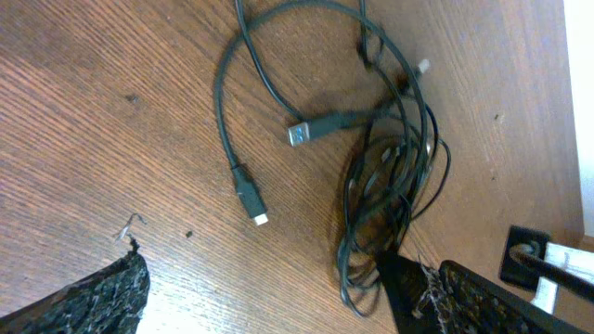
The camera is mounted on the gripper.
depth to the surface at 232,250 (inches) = 7.7
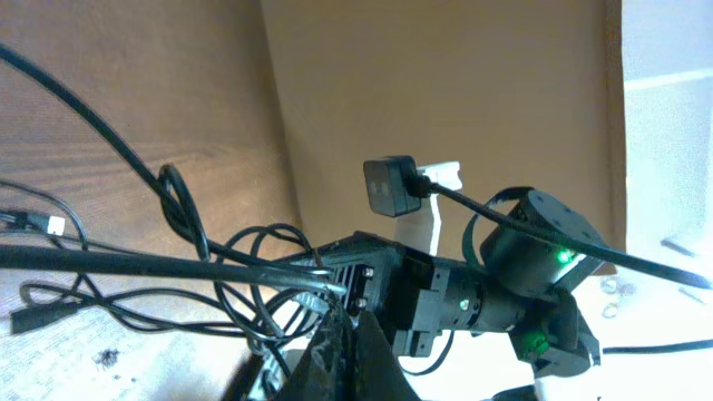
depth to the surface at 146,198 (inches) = 14.7
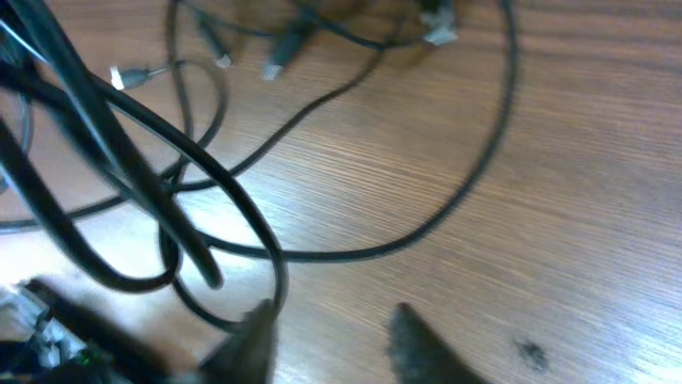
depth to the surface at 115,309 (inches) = 14.9
